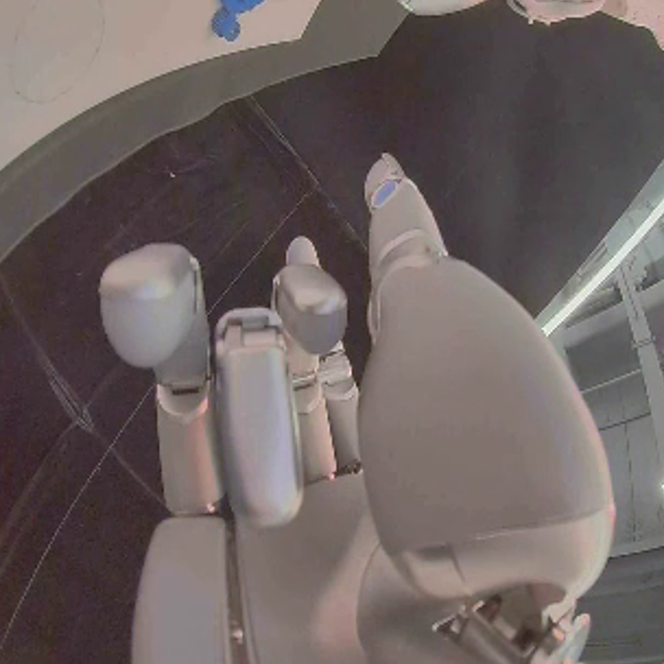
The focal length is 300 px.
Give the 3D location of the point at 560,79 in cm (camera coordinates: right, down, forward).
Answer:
(76.9, -70.5, 65.6)

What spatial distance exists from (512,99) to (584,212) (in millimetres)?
516

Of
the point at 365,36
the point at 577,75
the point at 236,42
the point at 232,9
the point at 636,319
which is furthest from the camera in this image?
the point at 636,319

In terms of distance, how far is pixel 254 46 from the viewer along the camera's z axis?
27.1cm

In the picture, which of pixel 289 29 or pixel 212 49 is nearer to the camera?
pixel 212 49

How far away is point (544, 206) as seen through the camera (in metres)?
0.895

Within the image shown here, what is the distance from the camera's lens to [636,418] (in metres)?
1.658

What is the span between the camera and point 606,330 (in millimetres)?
2014

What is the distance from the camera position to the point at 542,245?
0.972m

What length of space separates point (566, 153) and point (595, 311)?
2.199 meters

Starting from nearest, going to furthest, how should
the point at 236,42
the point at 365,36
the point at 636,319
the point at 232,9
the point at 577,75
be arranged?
the point at 232,9, the point at 236,42, the point at 365,36, the point at 577,75, the point at 636,319

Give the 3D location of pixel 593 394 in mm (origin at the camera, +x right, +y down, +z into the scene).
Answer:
(2428, 550, 2056)

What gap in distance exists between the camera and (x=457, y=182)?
92.1 cm

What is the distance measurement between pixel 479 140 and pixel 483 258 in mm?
382

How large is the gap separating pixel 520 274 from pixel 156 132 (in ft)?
4.129

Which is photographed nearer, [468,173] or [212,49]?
[212,49]

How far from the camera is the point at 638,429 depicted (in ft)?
5.313

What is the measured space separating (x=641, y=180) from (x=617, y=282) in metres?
1.809

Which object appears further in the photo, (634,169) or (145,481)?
(634,169)

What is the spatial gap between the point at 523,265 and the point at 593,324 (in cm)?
207.3

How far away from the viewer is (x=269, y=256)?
85.9 centimetres

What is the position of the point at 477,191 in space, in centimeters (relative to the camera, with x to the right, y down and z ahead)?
(51.9, -40.9, 92.5)

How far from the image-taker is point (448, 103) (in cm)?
79.1
